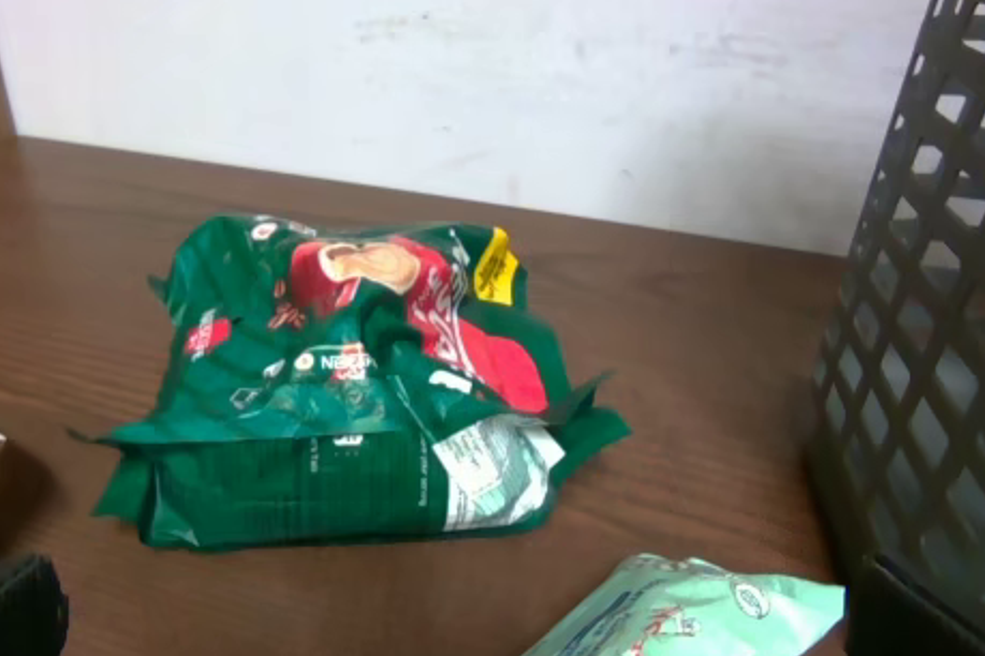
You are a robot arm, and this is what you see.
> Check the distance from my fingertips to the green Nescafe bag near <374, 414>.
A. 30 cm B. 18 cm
B. 18 cm
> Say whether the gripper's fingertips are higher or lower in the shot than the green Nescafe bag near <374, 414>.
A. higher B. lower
B. lower
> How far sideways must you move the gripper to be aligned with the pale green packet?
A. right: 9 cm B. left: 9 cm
A. right: 9 cm
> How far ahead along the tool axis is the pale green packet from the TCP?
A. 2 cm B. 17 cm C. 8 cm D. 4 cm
C. 8 cm
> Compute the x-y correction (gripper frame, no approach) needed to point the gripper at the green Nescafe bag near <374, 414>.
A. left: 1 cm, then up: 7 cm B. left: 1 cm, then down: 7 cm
B. left: 1 cm, then down: 7 cm
